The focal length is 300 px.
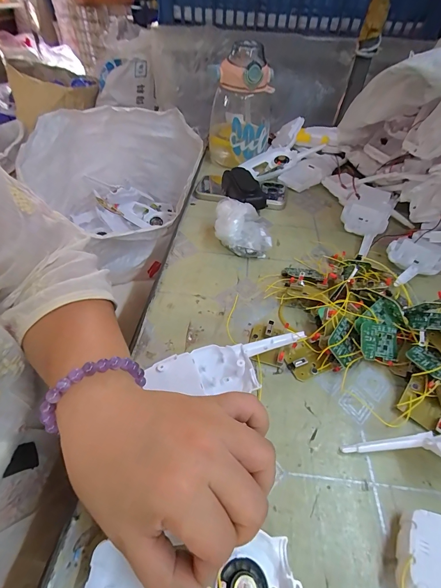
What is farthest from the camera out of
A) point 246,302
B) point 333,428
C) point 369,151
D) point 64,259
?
point 369,151

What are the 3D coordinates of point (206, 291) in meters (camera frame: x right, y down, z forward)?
(-0.016, -0.003, 0.341)

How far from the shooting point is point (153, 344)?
289 mm

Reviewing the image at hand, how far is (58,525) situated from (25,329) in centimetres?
17.7

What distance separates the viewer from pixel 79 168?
61.2 cm

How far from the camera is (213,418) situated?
169mm

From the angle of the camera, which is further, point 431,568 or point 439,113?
point 439,113

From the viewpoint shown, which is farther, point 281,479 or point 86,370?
point 281,479

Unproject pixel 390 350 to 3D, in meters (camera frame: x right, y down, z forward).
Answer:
(0.158, 0.052, 0.280)

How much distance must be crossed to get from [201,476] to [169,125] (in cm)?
63.9

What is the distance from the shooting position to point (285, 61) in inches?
32.31

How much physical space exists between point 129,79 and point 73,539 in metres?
1.383

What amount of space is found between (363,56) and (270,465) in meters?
0.694

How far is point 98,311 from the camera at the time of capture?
0.848ft

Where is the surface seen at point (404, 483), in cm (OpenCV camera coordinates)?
(13.3, 13.7, 21.7)

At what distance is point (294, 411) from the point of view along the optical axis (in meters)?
0.250

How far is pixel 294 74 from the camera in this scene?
2.656 ft

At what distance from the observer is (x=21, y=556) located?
24.0cm

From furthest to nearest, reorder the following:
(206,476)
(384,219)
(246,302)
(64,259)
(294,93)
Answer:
(294,93)
(384,219)
(246,302)
(64,259)
(206,476)

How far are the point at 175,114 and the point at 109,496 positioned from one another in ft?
2.115

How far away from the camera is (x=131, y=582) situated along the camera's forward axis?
16.8cm

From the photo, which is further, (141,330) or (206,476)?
(141,330)

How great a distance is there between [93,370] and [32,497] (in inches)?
6.68
